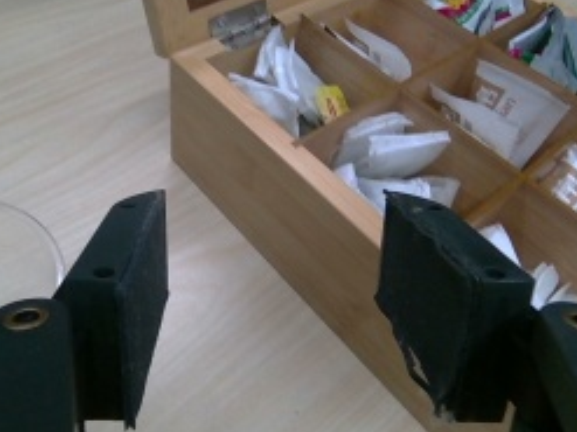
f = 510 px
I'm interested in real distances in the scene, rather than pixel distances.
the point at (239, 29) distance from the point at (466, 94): 13cm.
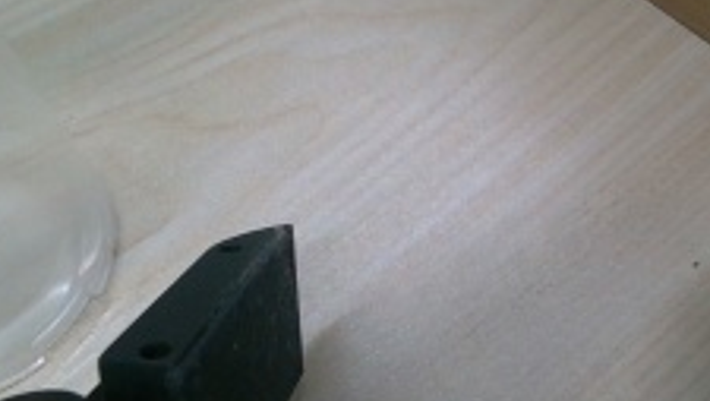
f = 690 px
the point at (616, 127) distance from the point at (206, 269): 8cm.
